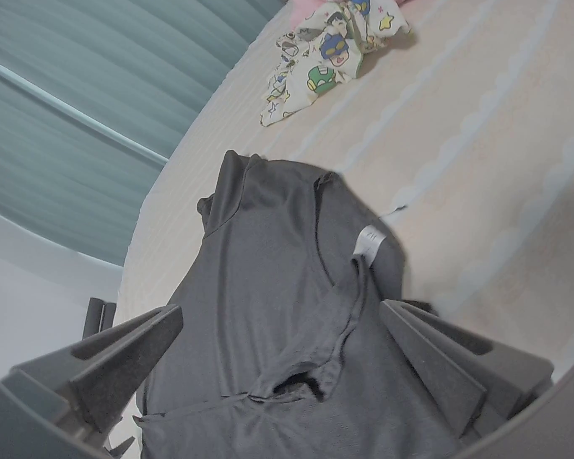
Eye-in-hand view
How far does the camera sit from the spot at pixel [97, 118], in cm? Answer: 108.0cm or so.
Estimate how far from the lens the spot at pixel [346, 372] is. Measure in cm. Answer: The depth is 14.0cm.
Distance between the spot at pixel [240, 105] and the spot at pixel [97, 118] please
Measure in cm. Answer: It comes to 138.7cm.
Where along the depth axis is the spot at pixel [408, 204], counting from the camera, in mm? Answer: Somewhere near 158mm.
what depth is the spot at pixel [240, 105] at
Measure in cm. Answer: Roughly 54.5cm.
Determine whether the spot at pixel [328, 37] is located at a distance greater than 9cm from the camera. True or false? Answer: true
